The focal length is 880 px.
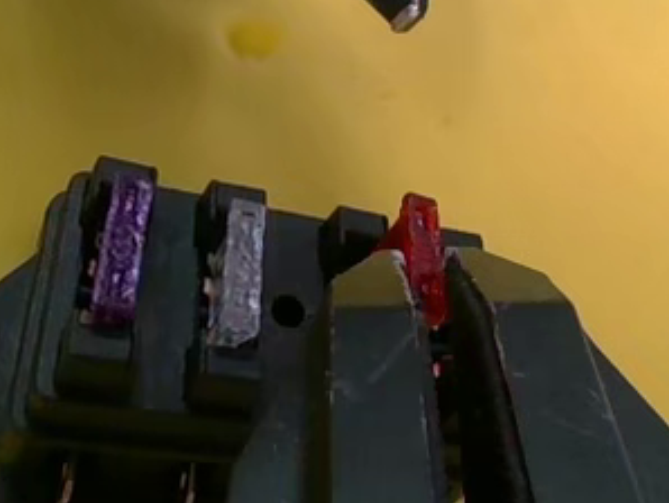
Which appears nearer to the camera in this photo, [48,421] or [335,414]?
[335,414]

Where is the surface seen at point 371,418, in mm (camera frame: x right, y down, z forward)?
(3, 12, 65)

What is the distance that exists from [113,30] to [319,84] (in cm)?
4.1

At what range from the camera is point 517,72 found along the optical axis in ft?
0.66

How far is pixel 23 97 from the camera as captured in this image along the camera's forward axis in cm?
14.8

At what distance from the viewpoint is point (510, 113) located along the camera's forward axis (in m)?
0.19

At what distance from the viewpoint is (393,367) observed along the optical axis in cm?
7.0

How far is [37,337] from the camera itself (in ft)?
0.38

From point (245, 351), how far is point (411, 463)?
2.10 inches

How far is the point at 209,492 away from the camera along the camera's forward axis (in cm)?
12.4

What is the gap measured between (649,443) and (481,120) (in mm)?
128

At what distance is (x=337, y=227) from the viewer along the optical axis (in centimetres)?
13.1

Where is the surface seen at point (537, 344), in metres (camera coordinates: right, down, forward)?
(0.017, 0.008, 0.074)

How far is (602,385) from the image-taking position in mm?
71

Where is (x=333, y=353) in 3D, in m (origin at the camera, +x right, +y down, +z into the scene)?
(0.000, 0.008, 0.071)

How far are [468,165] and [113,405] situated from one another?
0.10 metres

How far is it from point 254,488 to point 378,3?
0.334 feet

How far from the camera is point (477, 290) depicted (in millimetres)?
89

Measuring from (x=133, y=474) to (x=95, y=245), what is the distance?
0.03m
